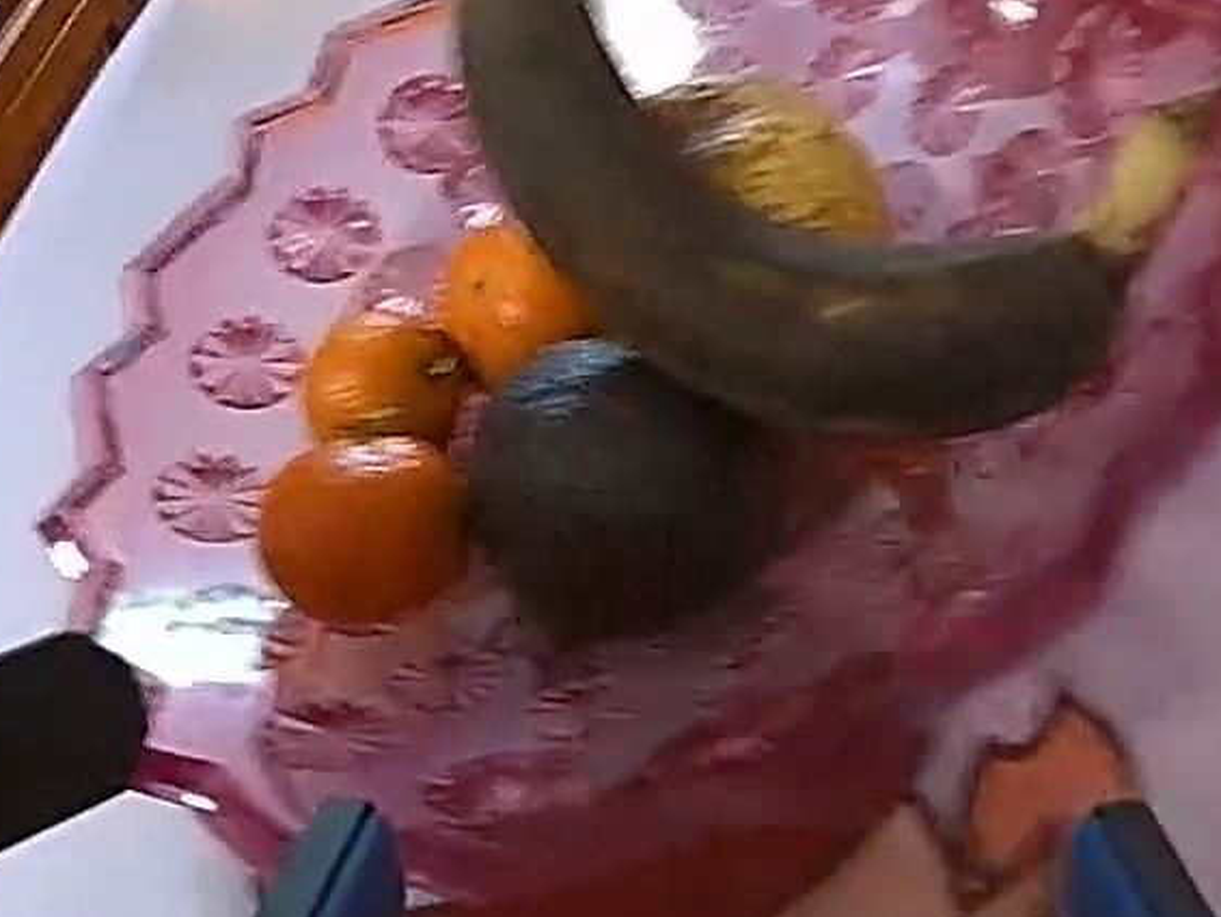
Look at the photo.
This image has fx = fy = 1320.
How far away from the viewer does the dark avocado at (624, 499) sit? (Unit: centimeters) The depth is 23.5cm.
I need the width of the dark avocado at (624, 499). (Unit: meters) Around 0.053m, I'd say.
